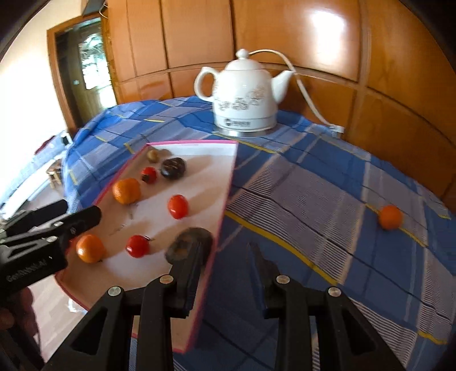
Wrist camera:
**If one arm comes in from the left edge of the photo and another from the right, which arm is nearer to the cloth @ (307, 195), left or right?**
right

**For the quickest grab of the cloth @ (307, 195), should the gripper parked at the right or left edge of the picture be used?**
right

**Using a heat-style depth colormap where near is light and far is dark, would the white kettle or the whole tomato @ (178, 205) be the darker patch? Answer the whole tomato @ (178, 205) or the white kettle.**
the white kettle

